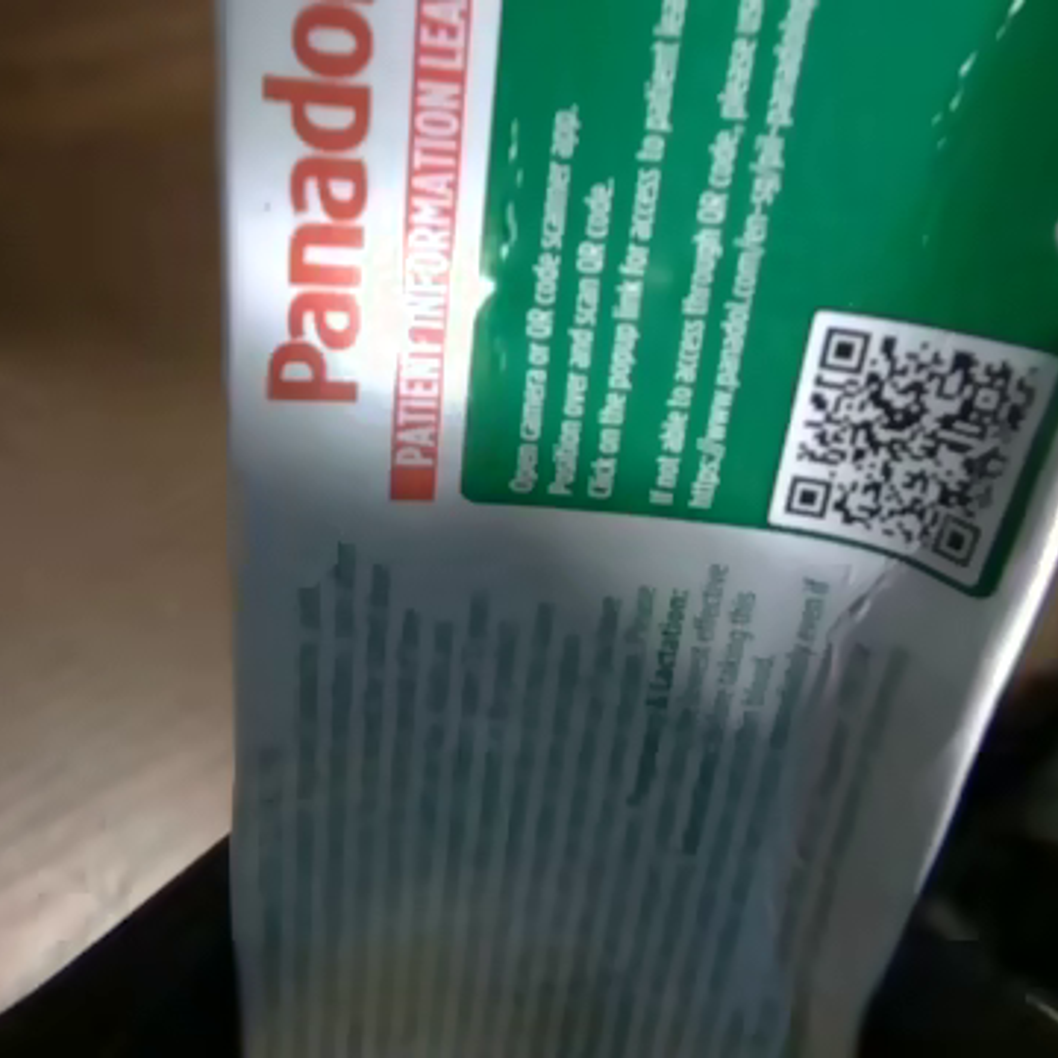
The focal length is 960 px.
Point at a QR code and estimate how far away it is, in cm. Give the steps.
Position in the image: (915, 442)
Edges: (796, 402), (1022, 476)
Apparent size = √((1022 − 796)² + (476 − 402)²) = 238 px
Actual size ≈ 1.3 cm
Depth = focal length × actual size ÷ apparent size = 960 × 1.3 ÷ 238 = 5.2 cm
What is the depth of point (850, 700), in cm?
6.0
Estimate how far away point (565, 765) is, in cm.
6.2
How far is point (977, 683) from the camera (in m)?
0.06
